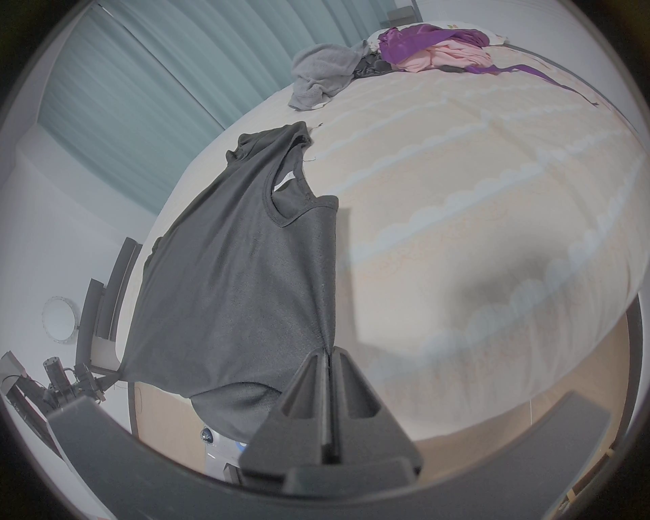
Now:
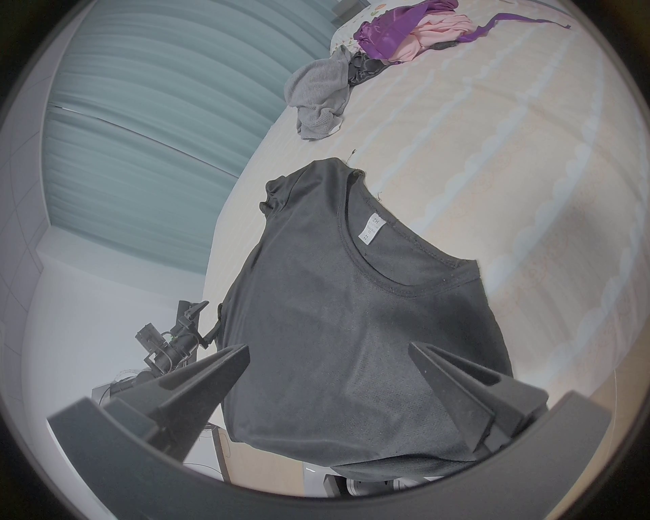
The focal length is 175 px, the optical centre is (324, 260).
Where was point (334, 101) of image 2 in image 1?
[332, 83]
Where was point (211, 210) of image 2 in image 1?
[188, 153]
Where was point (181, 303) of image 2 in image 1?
[127, 239]
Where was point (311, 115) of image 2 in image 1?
[303, 86]
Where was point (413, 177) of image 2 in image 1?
[351, 151]
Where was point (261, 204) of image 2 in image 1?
[228, 152]
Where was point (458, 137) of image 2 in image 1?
[406, 130]
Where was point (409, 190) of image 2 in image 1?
[343, 160]
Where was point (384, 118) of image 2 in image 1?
[359, 106]
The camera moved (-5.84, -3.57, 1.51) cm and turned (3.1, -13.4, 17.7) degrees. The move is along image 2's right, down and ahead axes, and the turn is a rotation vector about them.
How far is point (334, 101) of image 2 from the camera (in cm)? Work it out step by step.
Same point in image 1: (332, 83)
Lens distortion: too large to triangulate
Depth: about 30.0 cm
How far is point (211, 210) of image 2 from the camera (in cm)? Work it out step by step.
Same point in image 1: (188, 153)
Lens distortion: too large to triangulate
Depth: about 160.3 cm
